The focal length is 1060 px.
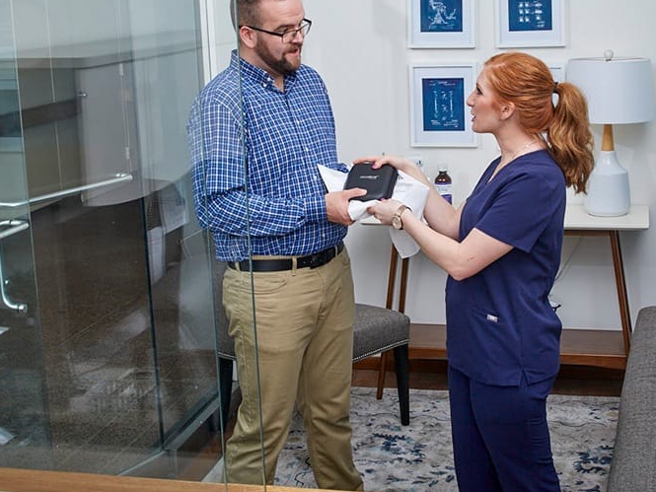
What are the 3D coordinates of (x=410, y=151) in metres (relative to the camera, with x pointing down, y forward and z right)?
(-0.42, 4.66, 0.36)

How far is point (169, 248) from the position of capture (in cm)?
154

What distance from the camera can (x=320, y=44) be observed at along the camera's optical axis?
4.66 metres

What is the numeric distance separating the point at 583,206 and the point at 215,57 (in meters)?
3.21

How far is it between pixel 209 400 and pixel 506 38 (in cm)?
327

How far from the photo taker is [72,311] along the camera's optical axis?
1.61 metres

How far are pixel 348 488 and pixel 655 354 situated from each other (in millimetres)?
1053

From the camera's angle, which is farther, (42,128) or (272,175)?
(272,175)

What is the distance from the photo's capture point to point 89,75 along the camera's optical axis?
156cm

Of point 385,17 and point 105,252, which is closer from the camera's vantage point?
point 105,252

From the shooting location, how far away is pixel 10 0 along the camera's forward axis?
5.08 feet

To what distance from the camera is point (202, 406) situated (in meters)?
1.54

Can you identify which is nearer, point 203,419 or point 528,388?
point 203,419

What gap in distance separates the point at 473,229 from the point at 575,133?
335mm

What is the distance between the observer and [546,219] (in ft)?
7.92

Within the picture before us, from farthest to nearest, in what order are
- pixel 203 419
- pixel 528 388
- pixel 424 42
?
pixel 424 42 → pixel 528 388 → pixel 203 419

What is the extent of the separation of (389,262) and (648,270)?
1112 mm

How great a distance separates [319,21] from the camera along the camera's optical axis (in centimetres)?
464

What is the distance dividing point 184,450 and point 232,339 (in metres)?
0.18

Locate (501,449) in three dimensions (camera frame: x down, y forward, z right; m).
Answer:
(0.48, 2.52, 0.41)

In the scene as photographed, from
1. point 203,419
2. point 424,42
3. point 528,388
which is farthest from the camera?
point 424,42

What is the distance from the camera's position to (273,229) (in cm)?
269

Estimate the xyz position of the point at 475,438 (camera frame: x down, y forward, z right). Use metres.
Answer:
(0.47, 2.59, 0.36)
